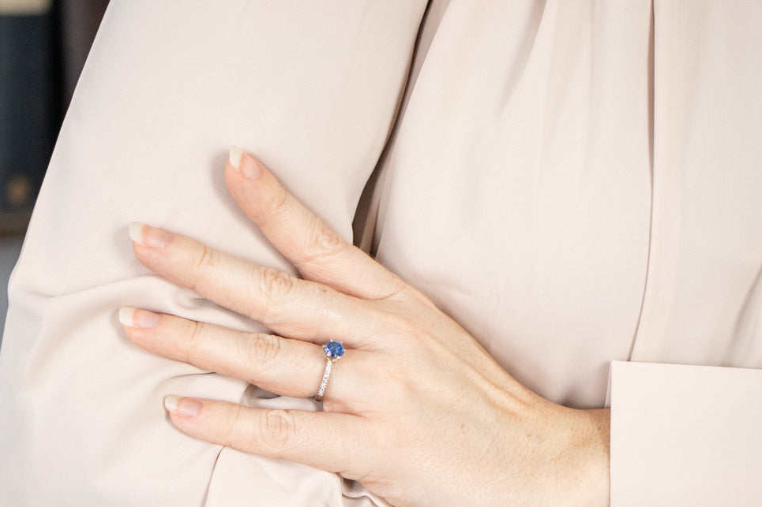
- What's the distance from my viewpoint to the spot at x=669, y=377? Roughly is fine.
- about 0.37 m
- The sapphire ring is how far from the camera? Roughly is fine.
- about 0.36 m
- Say the depth of the spot at x=457, y=436. Roughly is fine.
- about 0.37 m
